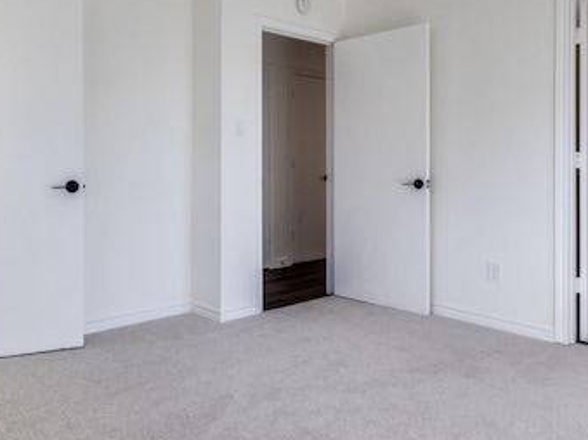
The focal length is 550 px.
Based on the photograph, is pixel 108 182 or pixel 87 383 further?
pixel 108 182

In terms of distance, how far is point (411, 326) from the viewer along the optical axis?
3.76 metres

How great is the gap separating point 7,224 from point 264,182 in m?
3.02

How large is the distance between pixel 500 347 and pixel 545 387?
1.90 ft

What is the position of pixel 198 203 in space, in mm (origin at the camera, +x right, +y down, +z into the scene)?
(-691, -126, 3899)

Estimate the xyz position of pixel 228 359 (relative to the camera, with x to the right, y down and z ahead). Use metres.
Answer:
(-0.37, 0.75, 3.06)

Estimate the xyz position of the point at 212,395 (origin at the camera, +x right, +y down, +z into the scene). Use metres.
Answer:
(-0.38, 0.80, 2.59)

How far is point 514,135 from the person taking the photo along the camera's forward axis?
358cm

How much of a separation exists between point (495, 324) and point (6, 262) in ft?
9.96

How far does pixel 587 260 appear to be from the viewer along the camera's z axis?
3.48 meters

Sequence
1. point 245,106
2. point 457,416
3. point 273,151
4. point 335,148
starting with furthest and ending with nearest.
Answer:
1. point 273,151
2. point 335,148
3. point 245,106
4. point 457,416

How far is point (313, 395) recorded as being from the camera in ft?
8.61

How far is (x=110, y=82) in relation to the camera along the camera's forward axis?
3443mm

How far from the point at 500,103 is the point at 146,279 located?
264 cm

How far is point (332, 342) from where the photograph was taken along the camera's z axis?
3408 millimetres

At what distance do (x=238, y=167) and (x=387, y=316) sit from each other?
1.48m

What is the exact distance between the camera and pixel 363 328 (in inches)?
146

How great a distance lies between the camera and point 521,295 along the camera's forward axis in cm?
365

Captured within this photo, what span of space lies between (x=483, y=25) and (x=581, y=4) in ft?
1.88

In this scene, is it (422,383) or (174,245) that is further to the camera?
(174,245)

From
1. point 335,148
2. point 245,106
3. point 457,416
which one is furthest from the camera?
point 335,148

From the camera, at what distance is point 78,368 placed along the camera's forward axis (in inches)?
114
